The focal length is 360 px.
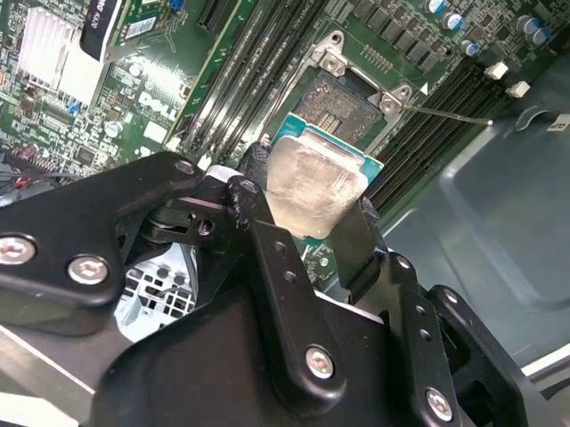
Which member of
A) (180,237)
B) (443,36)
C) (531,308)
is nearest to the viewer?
(180,237)

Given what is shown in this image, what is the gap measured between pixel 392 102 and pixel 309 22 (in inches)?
2.75

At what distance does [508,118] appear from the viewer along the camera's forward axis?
229 mm

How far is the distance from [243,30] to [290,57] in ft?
0.102

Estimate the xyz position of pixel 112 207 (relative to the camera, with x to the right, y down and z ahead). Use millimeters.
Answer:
(-37, -1, 76)

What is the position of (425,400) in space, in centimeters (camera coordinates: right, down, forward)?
(2.7, 3.5, 6.5)

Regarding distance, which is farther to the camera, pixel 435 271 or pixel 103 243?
pixel 435 271

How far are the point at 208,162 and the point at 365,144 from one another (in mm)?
107

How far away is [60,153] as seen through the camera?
251mm

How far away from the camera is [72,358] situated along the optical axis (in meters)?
0.055

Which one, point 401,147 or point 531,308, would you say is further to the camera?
point 401,147

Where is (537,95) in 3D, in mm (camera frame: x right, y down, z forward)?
(156, -72, 215)

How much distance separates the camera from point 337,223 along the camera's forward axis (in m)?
0.156

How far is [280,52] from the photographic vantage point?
21.1 centimetres

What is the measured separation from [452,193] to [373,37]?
4.55 inches

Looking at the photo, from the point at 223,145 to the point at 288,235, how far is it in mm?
164

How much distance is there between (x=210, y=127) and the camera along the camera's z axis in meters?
0.235

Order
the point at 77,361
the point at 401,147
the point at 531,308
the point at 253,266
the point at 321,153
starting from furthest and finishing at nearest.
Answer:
the point at 401,147 > the point at 531,308 > the point at 321,153 > the point at 253,266 > the point at 77,361

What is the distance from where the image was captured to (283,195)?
148 millimetres

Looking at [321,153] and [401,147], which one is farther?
[401,147]

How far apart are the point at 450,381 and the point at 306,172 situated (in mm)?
89

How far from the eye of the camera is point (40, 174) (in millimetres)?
256

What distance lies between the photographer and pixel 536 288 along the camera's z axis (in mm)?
164
